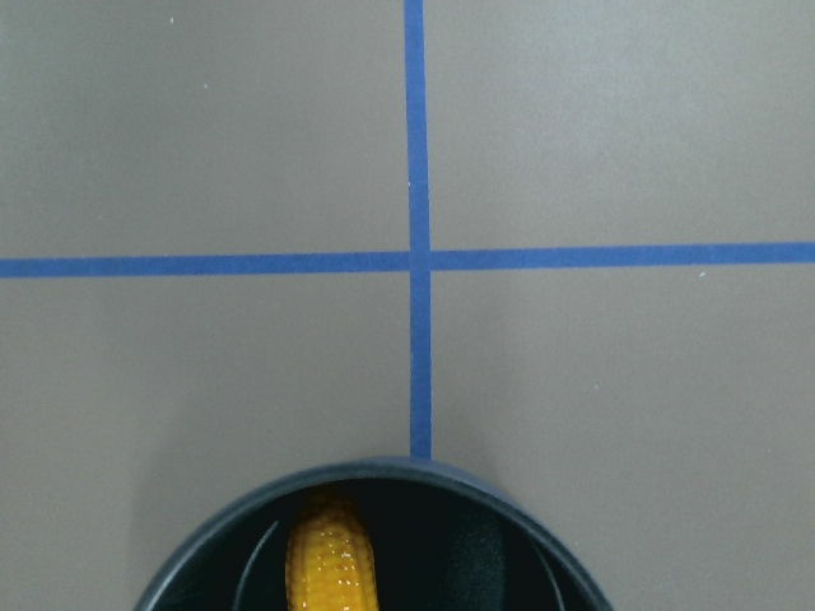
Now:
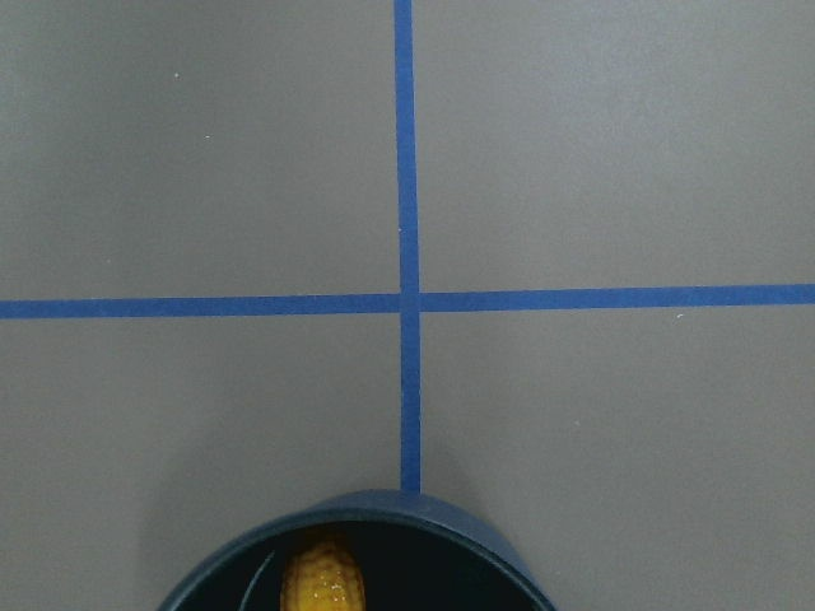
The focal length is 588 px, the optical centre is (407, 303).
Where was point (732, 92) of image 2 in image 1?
[757, 43]
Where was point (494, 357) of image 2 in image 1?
[509, 317]
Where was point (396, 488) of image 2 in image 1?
[406, 454]
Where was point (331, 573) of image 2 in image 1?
[340, 541]
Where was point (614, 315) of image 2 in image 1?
[634, 273]
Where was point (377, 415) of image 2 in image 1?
[385, 379]
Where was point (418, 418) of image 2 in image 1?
[429, 381]
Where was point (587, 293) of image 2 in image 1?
[606, 251]
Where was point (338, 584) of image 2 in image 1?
[347, 553]
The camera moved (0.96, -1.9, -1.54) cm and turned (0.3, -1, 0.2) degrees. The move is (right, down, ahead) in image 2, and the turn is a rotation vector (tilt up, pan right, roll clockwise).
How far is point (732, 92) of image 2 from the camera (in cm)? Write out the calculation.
Match in image 1: (757, 43)
Lens distortion: small
Corrected for the turn = (757, 43) rotated by (-0.3, 1, -0.2) degrees = (769, 43)
Disparity in y = 43 − 92 = -49 px
Pixels from centre = 43 − 303 = -260 px
Depth = (focal length × move down − pixels from centre × move ahead) ÷ disparity = (588 × (-1.9) − (-260) × (-1.54)) ÷ (-49) = (-1117.2 − 400.4) ÷ (-49) = -1517.6 ÷ (-49) = 31.0 cm
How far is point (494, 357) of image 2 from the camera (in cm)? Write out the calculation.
Match in image 1: (509, 317)
Lens distortion: small
Corrected for the turn = (509, 317) rotated by (-0.3, 1, -0.2) degrees = (520, 320)
Disparity in y = 320 − 357 = -37 px
Pixels from centre = 320 − 303 = 17 px
Depth = (focal length × move down − pixels from centre × move ahead) ÷ disparity = (588 × (-1.9) − 17 × (-1.54)) ÷ (-37) = (-1117.2 − (-26.18)) ÷ (-37) = -1091.02 ÷ (-37) = 29.5 cm
